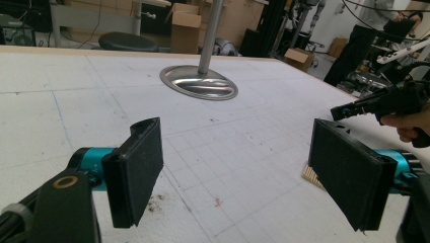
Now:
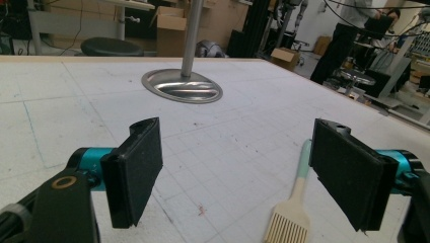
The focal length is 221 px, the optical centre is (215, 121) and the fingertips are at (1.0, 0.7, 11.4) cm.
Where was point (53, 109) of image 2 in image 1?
[78, 100]
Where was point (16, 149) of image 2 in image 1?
[48, 135]
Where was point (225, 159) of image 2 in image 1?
[240, 155]
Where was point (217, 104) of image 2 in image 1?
[232, 102]
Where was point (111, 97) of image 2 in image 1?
[131, 90]
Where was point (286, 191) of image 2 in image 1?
[299, 189]
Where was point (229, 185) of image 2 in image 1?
[244, 180]
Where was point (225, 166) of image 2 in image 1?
[240, 162]
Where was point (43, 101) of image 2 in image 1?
[69, 92]
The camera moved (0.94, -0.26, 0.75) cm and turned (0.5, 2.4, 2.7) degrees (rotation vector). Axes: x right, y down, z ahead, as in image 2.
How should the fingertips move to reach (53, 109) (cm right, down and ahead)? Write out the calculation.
In image 1: (78, 100)
Lens distortion: small, but the point shifts too little to triangulate reliably
Depth ~ 25.8 cm
Right of the camera ~ -19.1 cm
Down from the camera ~ -1.4 cm
From the fingertips = (right, down, depth) - fingertips = (-19.1, -1.4, 25.8) - (1.0, 0.7, 11.4) = (-20.1, -2.1, 14.4) cm
Between the fingers? no
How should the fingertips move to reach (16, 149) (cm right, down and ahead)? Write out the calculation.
In image 1: (48, 135)
Lens distortion: small
With the camera's turn undone = (48, 135) rotated by (-0.5, -2.4, -2.7) degrees = (34, 146)
Parallax in x = 34 - 16 = 18 px
Pixels from centre = 34 - 215 = -181 px
Depth = (focal length * move right - pixels from centre * move ahead) / parallax = (221 * 0.94 - (-181) * 0.75) / 18 = (207.74 - (-135.75)) / 18 = 343.49 / 18 = 19.1 cm
Right of the camera ~ -17.4 cm
Down from the camera ~ 2.4 cm
From the fingertips = (right, down, depth) - fingertips = (-17.4, 2.4, 19.1) - (1.0, 0.7, 11.4) = (-18.4, 1.7, 7.7) cm
Between the fingers? no
